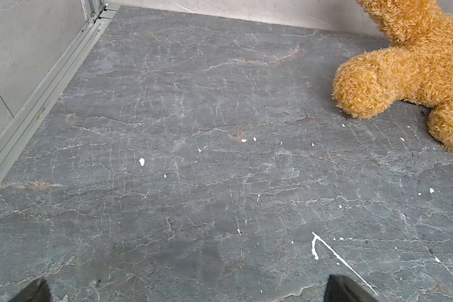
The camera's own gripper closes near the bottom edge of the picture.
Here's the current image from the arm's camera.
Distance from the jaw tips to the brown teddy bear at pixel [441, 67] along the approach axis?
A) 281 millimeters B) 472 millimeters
A
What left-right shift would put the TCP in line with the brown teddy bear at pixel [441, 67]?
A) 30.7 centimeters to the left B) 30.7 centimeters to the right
B
